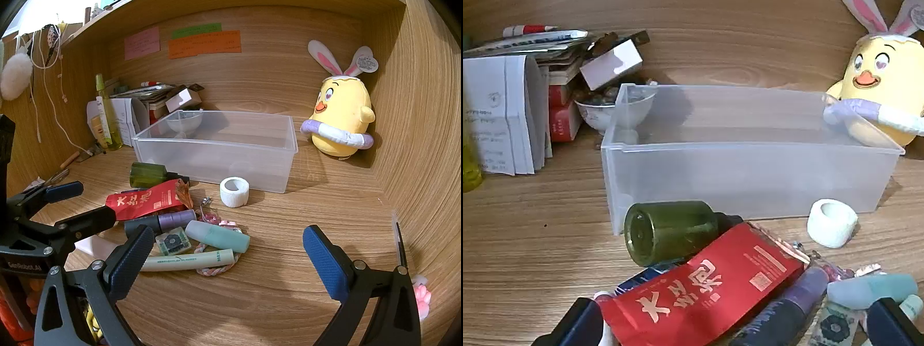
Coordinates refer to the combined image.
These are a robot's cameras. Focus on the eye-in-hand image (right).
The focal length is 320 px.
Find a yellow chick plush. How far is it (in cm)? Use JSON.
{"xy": [889, 92], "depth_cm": 36.7}
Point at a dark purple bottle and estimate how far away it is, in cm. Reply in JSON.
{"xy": [783, 327], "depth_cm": 16.5}
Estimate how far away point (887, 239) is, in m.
0.28
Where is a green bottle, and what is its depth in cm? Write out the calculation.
Position in the image: (668, 232)
Edges: (681, 201), (684, 261)
Apparent size = √((684 - 681)² + (261 - 201)²) = 60 px
Physical size ≈ 3.9 cm
Distance from the camera = focal length × physical size / apparent size = 320 × 3.9 / 60 = 20.8 cm
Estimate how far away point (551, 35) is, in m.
0.27
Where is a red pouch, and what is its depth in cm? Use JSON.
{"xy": [704, 298], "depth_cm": 18.5}
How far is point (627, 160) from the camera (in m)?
0.21
